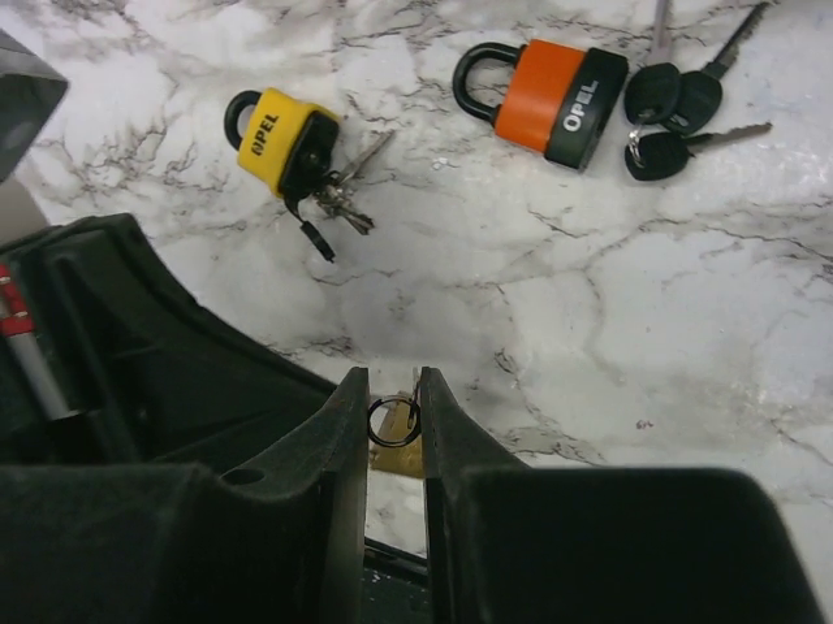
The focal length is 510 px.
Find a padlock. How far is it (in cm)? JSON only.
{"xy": [562, 94], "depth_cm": 20.4}
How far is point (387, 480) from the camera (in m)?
0.29
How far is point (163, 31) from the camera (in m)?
0.30
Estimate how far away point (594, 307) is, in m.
0.23
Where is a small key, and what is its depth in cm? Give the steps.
Position in the image: (657, 156)
Endpoints: (626, 163), (768, 132)
Size in the image = √((768 - 626)² + (163 - 132)²) = 145 px
Physical size ≈ 5.5 cm
Depth = focal length · physical size / size in the image = 510 · 5.5 / 145 = 19.3 cm
